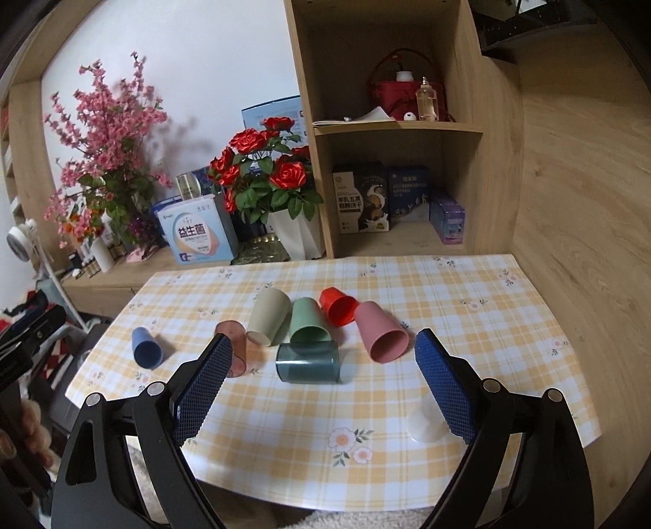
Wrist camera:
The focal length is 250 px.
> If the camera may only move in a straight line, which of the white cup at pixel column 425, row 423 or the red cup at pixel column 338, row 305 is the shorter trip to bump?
the white cup
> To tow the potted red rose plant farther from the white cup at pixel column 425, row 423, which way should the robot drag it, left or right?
left
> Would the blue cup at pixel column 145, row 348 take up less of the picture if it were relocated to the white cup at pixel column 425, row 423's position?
no
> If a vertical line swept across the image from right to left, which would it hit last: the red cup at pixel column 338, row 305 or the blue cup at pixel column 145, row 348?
the blue cup
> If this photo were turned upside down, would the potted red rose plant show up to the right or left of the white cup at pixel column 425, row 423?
right
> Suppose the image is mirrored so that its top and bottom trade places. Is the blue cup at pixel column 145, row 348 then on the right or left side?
left
